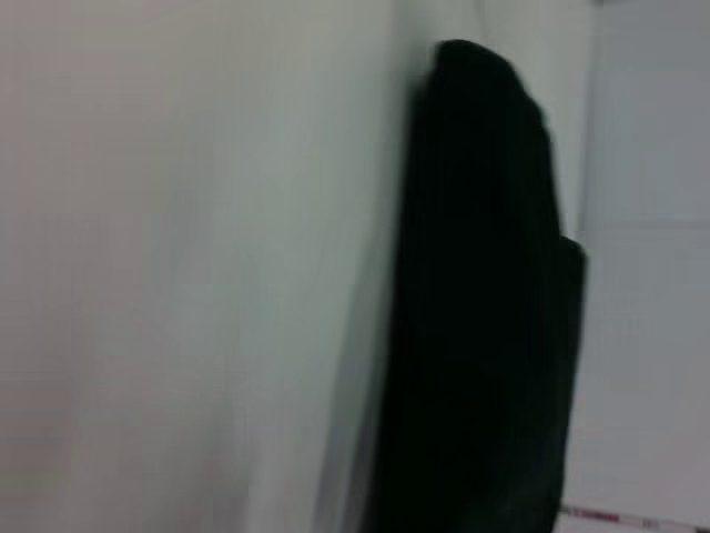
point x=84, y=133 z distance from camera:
0.132 metres
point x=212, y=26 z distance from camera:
0.167 metres
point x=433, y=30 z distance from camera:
0.332 metres
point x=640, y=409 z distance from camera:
0.828 metres
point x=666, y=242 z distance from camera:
0.892 metres
